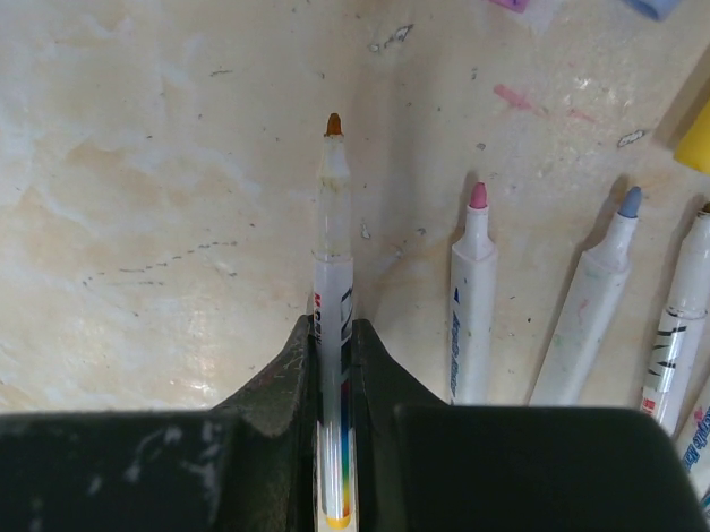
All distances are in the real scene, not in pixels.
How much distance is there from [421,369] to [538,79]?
0.097m

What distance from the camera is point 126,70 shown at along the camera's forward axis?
0.120 metres

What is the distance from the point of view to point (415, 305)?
0.142 m

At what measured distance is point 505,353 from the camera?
0.145m

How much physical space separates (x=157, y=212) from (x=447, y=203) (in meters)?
0.091

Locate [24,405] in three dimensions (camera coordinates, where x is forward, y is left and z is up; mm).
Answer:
(212, 161, -68)

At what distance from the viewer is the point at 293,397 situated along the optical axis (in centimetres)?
8.4

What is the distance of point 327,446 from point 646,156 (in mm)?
114

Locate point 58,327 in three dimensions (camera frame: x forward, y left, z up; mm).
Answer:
(178, 121, -25)

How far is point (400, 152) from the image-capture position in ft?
0.388

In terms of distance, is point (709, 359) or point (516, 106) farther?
point (709, 359)

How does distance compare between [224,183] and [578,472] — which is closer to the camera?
[578,472]

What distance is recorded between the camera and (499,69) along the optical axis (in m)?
0.104

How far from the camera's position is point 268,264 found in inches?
5.66

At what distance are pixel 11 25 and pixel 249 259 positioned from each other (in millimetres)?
90

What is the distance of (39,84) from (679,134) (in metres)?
0.171

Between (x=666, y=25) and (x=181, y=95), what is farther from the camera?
(x=181, y=95)

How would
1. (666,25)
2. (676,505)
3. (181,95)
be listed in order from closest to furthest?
(676,505)
(666,25)
(181,95)

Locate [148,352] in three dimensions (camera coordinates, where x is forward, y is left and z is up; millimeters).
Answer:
(176, 82, -35)

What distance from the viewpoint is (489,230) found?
125 mm

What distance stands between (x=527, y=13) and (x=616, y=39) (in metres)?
0.020

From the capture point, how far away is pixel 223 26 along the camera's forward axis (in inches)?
4.33

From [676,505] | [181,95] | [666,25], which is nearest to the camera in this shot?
[676,505]
